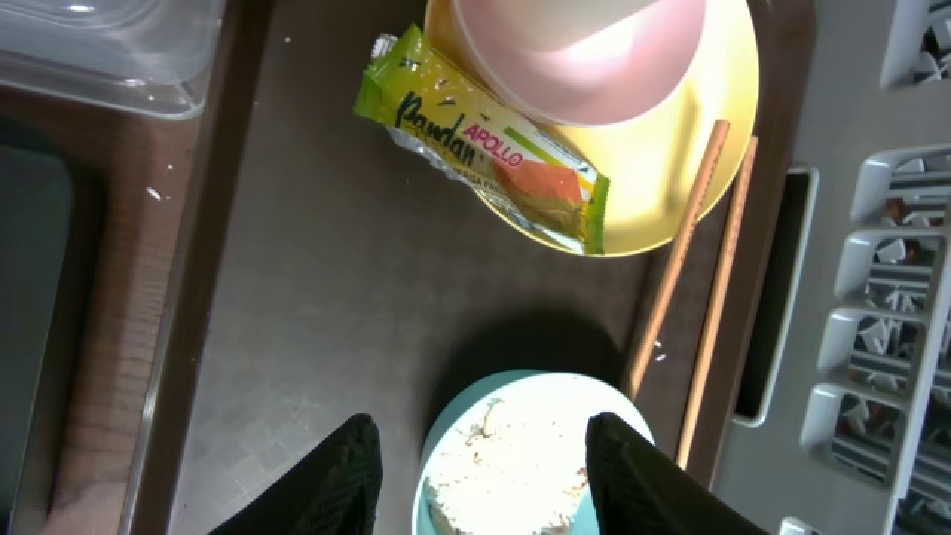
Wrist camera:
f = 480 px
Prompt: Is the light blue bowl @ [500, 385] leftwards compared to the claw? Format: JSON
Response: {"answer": false}

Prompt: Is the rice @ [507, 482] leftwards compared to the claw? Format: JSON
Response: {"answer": false}

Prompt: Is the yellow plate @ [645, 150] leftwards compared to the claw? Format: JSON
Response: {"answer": false}

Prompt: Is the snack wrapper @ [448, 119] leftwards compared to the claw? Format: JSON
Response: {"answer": true}

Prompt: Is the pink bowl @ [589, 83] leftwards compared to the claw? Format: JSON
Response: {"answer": false}

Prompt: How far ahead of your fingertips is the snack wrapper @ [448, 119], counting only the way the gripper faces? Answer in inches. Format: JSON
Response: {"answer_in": 5.6}

